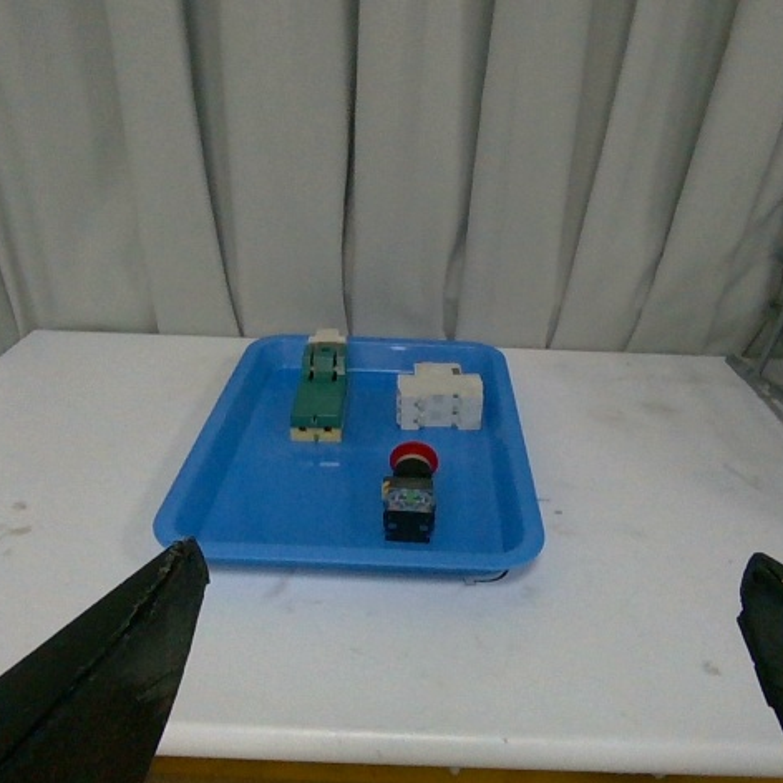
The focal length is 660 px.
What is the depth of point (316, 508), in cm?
50.6
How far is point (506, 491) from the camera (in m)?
0.505
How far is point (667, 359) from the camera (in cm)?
74.4
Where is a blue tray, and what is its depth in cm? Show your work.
Pixel: (264, 498)
Edge pixels: (193, 446), (526, 461)
Size in the image = sqrt((526 - 193)^2 + (461 - 446)^2) = 333 px
Physical size: about 26.0 cm
Distance from the camera = focal length * physical size / size in the image = 660 * 26.0 / 333 = 51.5 cm
